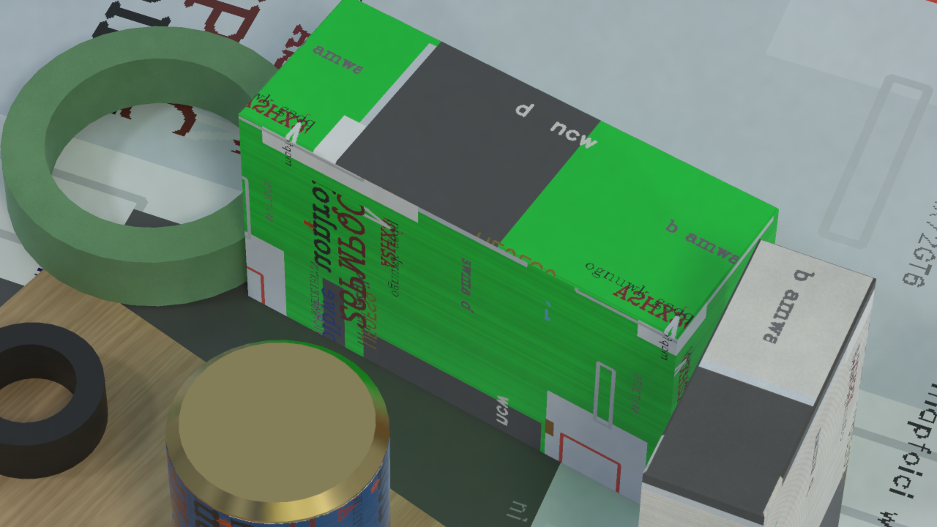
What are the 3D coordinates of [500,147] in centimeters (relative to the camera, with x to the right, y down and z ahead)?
(1.0, -3.7, 123.2)

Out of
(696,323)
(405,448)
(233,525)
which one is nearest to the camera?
(233,525)

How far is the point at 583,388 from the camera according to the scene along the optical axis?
1.235 m

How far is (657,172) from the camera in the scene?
1226mm

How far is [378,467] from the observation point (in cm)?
112.7

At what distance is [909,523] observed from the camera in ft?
4.138

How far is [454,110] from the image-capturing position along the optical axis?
4.072 feet

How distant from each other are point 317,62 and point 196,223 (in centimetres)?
8.4

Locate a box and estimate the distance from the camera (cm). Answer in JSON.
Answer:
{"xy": [488, 239], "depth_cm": 120.8}

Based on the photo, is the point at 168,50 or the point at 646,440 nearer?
the point at 646,440

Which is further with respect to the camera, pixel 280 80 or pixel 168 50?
pixel 168 50

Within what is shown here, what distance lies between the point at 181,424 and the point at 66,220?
19.0 cm

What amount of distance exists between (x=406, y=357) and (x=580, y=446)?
0.068 meters

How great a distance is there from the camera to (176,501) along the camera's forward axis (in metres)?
1.140

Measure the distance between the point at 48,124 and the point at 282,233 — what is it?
0.351 feet

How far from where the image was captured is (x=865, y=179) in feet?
4.433

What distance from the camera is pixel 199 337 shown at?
1305 mm

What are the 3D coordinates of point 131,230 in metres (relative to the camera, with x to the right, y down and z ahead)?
(-0.114, -0.011, 1.301)
